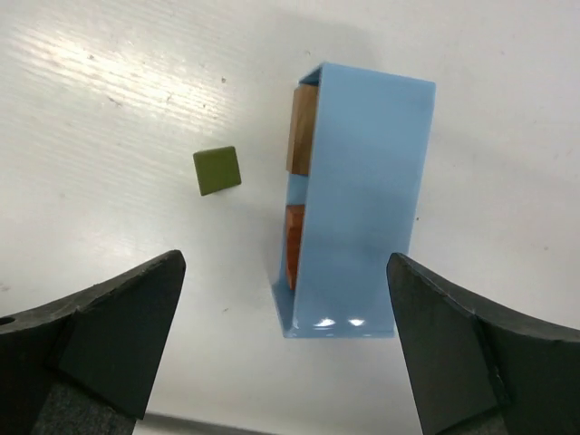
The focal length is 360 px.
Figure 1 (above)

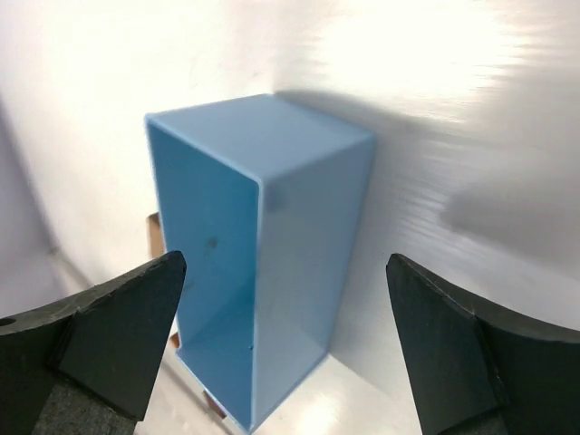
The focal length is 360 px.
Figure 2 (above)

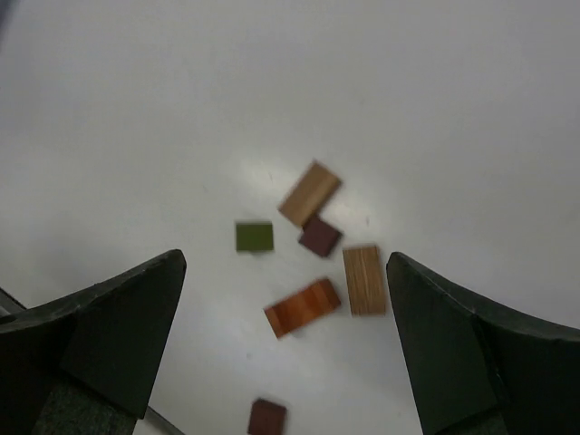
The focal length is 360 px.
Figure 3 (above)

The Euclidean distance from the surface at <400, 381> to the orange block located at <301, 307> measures 105 millimeters.
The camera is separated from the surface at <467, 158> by 305 millimeters.
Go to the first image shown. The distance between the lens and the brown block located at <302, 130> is 251 millimeters.
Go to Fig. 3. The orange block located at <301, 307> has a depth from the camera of 325 millimeters.
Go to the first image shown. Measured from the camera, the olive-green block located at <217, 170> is 256 millimeters away.
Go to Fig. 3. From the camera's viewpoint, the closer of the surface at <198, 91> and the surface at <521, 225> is the surface at <521, 225>.
